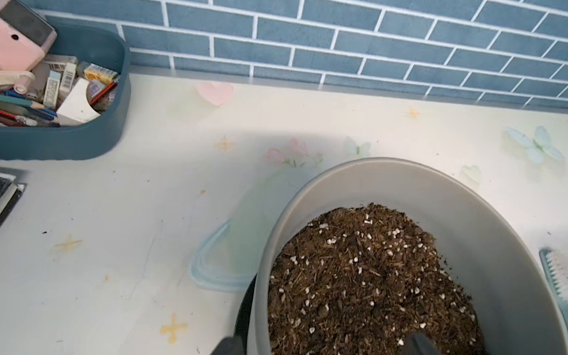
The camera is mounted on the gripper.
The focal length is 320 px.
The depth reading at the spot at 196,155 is 43 centimetres.
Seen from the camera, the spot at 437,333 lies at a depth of 26 centimetres.
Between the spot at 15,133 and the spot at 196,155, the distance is 17 centimetres.
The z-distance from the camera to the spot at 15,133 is 35 centimetres.
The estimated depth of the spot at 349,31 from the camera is 49 centimetres.
